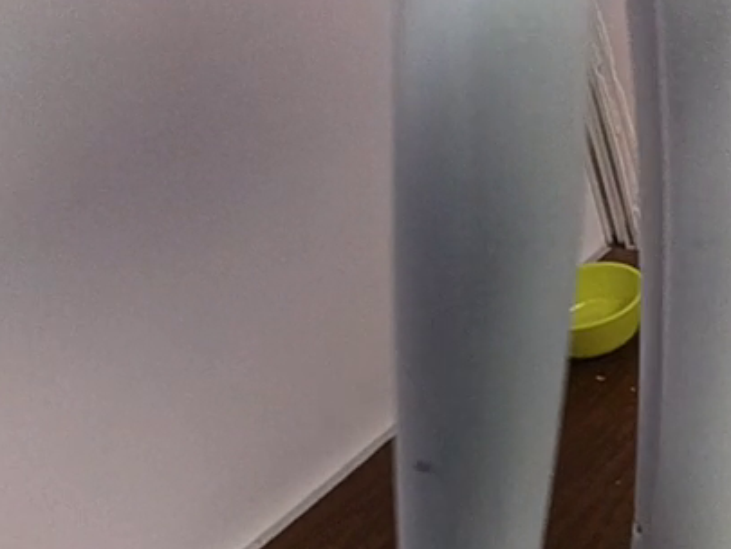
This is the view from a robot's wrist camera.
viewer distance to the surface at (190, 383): 476 mm.
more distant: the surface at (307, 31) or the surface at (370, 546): The surface at (307, 31).
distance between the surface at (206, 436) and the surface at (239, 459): 37 mm.
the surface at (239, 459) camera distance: 497 mm.
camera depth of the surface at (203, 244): 478 mm.
